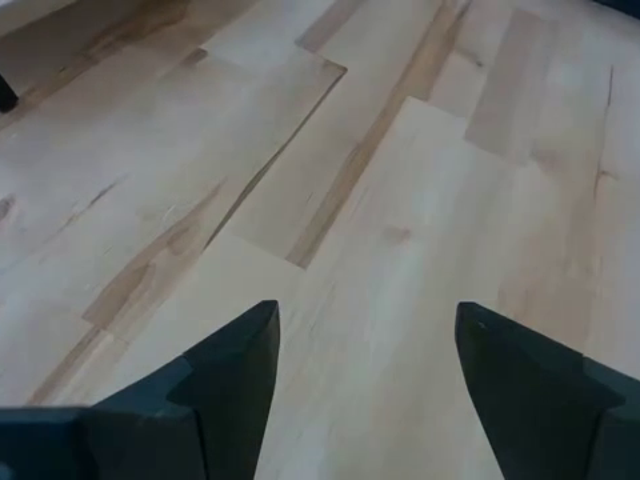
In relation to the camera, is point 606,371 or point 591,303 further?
point 591,303

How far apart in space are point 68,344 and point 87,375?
0.015 m

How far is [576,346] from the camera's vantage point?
0.199m

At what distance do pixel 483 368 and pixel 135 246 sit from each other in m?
0.155

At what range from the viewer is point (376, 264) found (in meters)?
0.206

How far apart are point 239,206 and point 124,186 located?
2.15 inches

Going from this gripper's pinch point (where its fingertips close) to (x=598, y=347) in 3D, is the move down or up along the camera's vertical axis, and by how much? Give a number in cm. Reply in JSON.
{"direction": "down", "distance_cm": 3.1}

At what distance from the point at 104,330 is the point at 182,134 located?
0.368 feet

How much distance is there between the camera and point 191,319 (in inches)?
6.93

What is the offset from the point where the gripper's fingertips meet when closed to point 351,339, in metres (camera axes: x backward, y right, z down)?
(-0.073, 0.001, 0.022)

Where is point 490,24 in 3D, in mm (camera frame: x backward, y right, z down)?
(-361, 144, -182)

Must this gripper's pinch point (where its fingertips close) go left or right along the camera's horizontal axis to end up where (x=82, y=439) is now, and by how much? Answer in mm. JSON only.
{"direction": "left", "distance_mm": 32}

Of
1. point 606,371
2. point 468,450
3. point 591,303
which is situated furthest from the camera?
point 591,303

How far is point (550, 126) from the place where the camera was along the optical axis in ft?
0.967

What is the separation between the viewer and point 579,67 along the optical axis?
349 millimetres

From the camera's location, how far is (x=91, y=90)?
23.9 centimetres

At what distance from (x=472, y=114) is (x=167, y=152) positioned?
19.6cm

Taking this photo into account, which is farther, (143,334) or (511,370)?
(143,334)

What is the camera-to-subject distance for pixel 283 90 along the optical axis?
0.266 m

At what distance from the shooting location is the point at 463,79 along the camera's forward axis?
0.308 metres

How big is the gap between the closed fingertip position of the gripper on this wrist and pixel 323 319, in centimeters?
7.9

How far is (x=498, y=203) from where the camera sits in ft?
0.799

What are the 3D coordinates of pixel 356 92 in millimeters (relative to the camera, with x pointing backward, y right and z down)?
(-277, 24, -94)

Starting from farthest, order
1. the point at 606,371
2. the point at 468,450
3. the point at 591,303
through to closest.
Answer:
the point at 591,303 → the point at 468,450 → the point at 606,371

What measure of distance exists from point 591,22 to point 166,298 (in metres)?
0.453

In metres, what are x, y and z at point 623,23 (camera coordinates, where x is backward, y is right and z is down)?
(-0.414, 0.298, -0.213)
